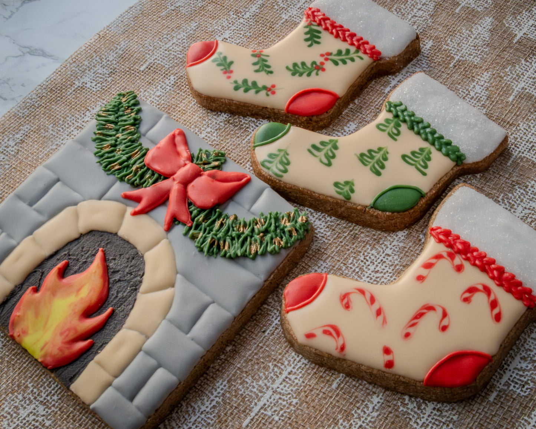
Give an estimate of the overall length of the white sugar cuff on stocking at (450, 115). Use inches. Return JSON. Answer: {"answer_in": 1.7}
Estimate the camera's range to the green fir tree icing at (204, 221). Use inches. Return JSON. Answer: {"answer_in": 10.8}
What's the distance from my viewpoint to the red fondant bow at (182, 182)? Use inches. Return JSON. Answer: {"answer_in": 11.0}
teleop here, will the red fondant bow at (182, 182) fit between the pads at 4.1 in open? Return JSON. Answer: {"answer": true}
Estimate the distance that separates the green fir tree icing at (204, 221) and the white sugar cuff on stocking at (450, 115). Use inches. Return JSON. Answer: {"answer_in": 3.9}
